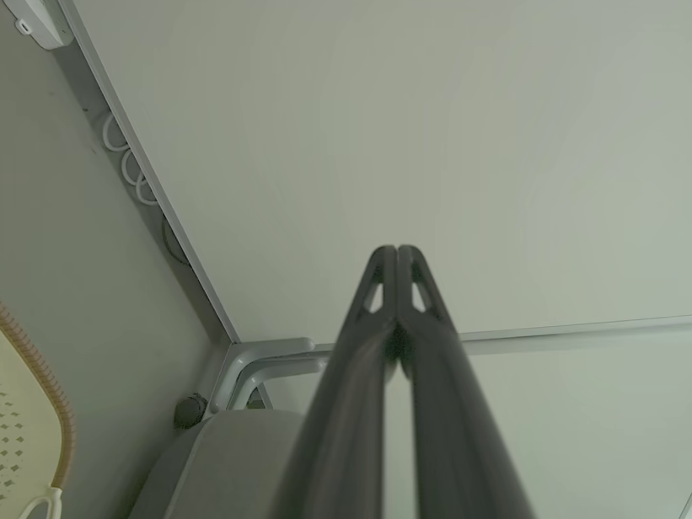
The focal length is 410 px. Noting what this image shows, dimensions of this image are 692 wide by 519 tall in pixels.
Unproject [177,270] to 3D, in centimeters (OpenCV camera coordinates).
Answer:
(-34.1, 1.9, 90.4)

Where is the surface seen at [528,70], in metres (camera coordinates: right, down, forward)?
(0.253, -0.264, 0.529)

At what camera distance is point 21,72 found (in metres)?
0.59

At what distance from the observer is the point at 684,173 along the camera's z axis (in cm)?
58.2

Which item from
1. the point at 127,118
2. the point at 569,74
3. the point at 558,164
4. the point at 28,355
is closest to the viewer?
the point at 28,355

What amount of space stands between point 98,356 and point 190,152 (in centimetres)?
34.4

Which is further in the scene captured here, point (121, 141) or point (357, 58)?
point (121, 141)

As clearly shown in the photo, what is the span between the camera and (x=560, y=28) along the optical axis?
491mm

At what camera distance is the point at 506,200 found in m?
0.66

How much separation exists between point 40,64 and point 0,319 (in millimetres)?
425

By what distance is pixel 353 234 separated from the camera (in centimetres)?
74.6

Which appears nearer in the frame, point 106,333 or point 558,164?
point 558,164

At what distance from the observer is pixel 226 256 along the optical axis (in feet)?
2.69

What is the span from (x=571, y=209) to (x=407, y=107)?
0.33m

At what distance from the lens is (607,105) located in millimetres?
540

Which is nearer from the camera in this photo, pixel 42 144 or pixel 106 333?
pixel 42 144

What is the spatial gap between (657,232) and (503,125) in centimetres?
35.7

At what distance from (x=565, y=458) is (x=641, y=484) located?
0.31 metres

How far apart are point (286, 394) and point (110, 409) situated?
45.9 cm

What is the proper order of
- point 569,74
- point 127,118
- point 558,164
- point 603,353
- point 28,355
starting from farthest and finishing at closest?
1. point 603,353
2. point 127,118
3. point 558,164
4. point 569,74
5. point 28,355

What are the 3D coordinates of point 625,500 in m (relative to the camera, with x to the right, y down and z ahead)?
(0.885, 0.777, 1.235)

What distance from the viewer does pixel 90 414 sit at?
67.3 centimetres

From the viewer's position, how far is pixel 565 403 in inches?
38.36
